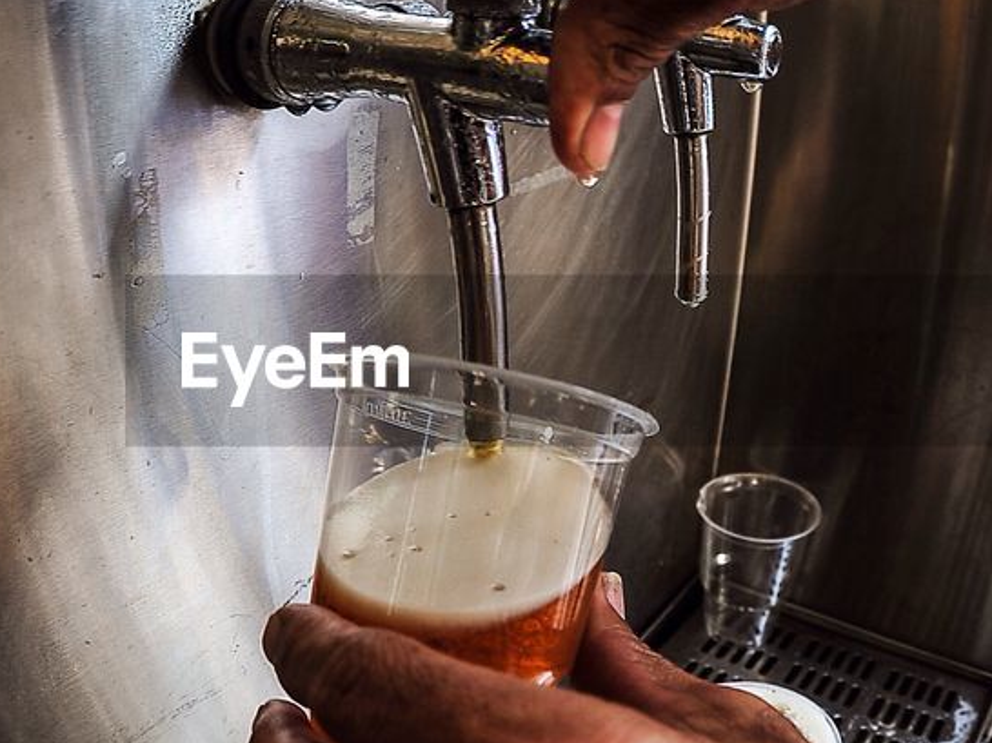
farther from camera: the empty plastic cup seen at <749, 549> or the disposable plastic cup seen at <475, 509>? the empty plastic cup
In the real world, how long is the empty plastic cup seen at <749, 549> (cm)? ~8.8 cm
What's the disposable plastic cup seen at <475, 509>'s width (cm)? ~9.1 cm
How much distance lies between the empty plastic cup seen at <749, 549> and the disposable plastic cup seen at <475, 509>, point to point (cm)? ~48.8 cm
